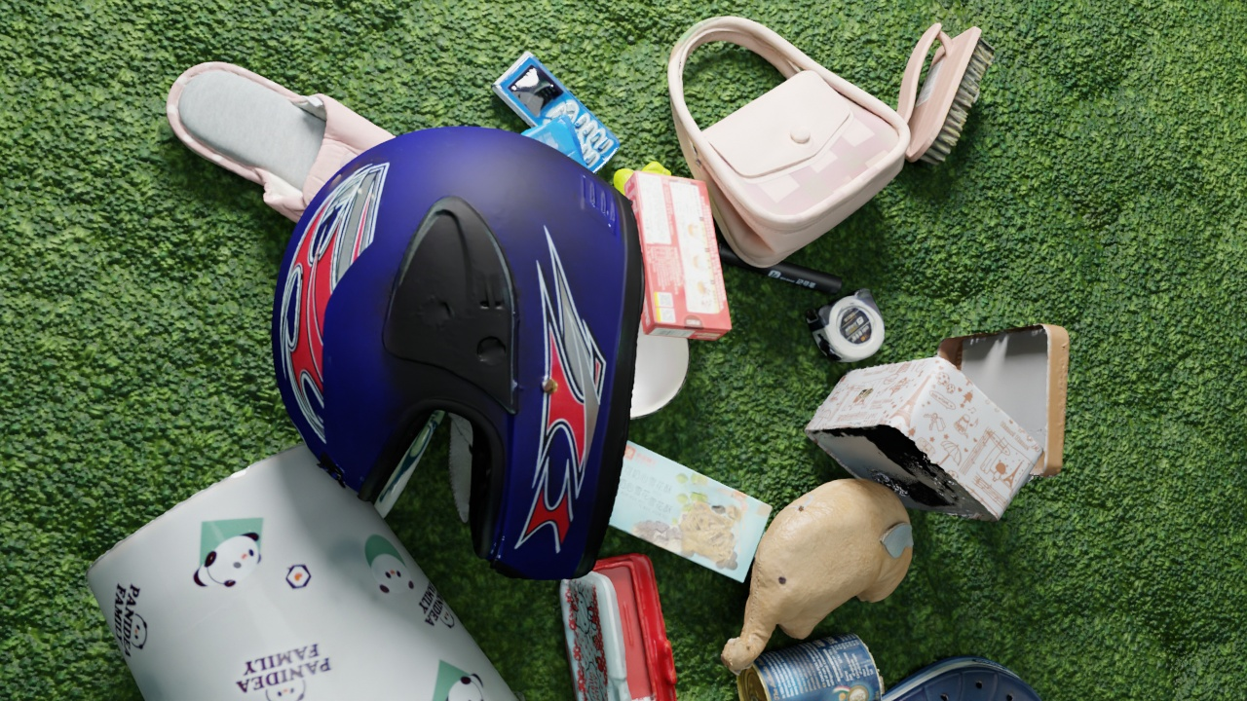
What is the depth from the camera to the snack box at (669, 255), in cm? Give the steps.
Edges: (664, 175), (688, 338)
Actual size across the line of sight ≈ 14.6 cm
Apparent size = sqrt((688 - 664)^2 + (338 - 175)^2) = 165 px
Focal length ≈ 890 px
Depth = focal length * actual size / apparent size = 890 * 14.6 / 165 = 78.8 cm
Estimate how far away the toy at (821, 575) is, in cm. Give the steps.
Edges: (723, 648), (912, 549)
Actual size across the line of sight ≈ 19.1 cm
Apparent size = sqrt((912 - 723)^2 + (648 - 549)^2) = 213 px
Depth = focal length * actual size / apparent size = 890 * 19.1 / 213 = 79.8 cm
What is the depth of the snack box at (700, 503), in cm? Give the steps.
Edges: (619, 483), (758, 543)
Actual size across the line of sight ≈ 13.7 cm
Apparent size = sqrt((758 - 619)^2 + (543 - 483)^2) = 151 px
Depth = focal length * actual size / apparent size = 890 * 13.7 / 151 = 80.7 cm
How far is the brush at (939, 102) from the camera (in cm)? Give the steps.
Edges: (976, 26), (926, 162)
Actual size across the line of sight ≈ 14.7 cm
Apparent size = sqrt((976 - 926)^2 + (162 - 26)^2) = 145 px
Depth = focal length * actual size / apparent size = 890 * 14.7 / 145 = 90.2 cm
